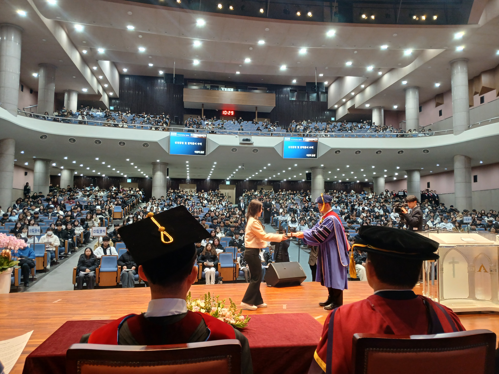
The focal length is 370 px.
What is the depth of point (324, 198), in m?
5.86
